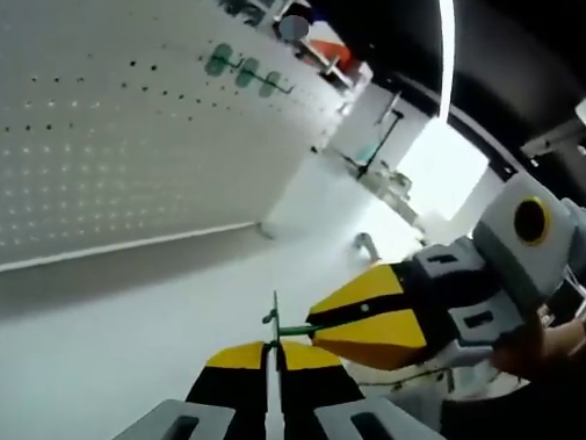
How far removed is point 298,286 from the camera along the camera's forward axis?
513 millimetres

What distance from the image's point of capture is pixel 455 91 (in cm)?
316.7

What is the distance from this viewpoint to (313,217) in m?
0.85

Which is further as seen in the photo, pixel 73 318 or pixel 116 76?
pixel 73 318

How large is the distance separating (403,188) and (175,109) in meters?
3.87

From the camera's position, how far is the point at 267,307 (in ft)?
1.37

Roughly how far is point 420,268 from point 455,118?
19.560 ft

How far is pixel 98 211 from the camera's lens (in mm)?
255

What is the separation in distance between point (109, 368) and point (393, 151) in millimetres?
5659

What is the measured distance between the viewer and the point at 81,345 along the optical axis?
0.593 feet

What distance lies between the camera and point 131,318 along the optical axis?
25.5 cm

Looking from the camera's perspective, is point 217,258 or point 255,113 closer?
point 255,113

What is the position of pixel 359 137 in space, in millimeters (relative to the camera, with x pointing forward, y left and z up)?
(4892, -1419, 1728)

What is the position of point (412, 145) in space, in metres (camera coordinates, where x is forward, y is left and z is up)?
(4.837, -2.668, 1.629)

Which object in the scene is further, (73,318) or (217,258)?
(217,258)

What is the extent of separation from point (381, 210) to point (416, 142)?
13.731 feet

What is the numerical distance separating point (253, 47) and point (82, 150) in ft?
0.80

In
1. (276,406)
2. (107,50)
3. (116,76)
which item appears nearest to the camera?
(107,50)

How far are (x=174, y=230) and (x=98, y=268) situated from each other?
0.523 ft

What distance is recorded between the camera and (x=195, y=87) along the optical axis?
25.1 cm

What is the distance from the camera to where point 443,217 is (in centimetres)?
462.4

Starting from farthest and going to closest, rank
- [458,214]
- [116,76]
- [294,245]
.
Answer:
[458,214], [294,245], [116,76]

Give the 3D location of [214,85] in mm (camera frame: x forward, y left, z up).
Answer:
(268, 96, 171)
